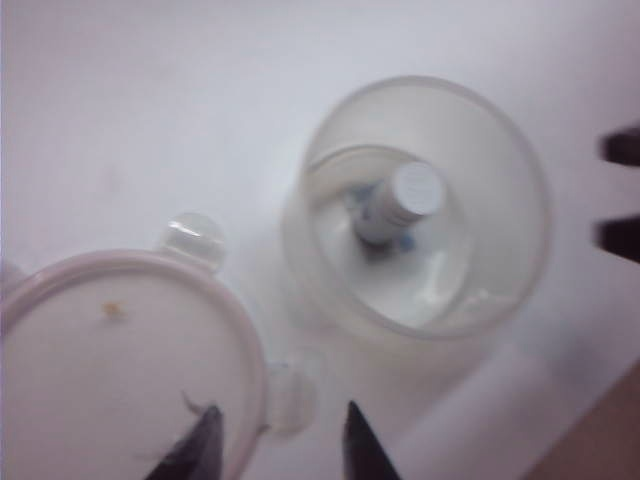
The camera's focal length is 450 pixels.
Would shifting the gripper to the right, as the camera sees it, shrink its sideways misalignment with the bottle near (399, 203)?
Yes.
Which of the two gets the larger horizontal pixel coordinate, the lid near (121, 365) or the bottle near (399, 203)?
The bottle.
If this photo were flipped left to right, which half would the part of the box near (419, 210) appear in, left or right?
Left.
